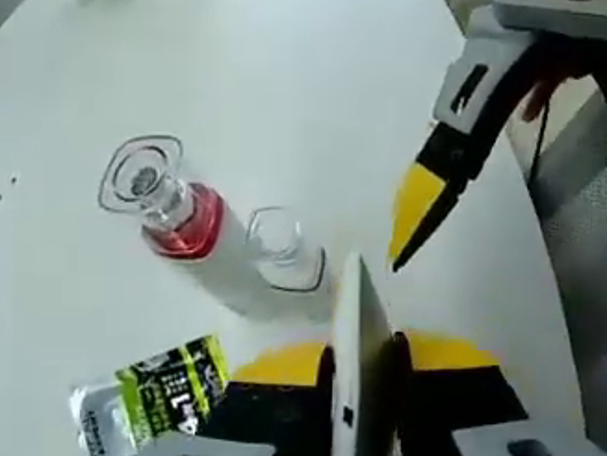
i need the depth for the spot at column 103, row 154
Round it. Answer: 16 inches
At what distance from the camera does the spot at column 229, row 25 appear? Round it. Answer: 19 inches
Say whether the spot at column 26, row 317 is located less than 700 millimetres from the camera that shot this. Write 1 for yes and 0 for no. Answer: 1
